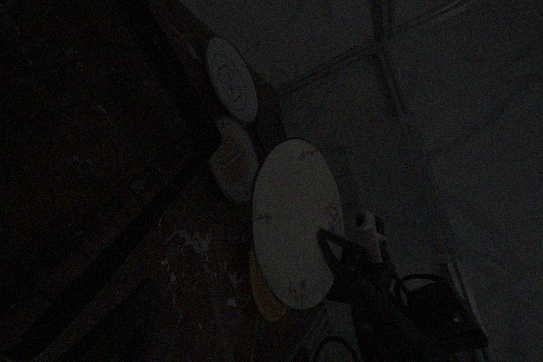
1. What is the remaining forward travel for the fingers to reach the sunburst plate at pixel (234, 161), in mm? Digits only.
362
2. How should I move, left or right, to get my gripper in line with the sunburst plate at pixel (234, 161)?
left
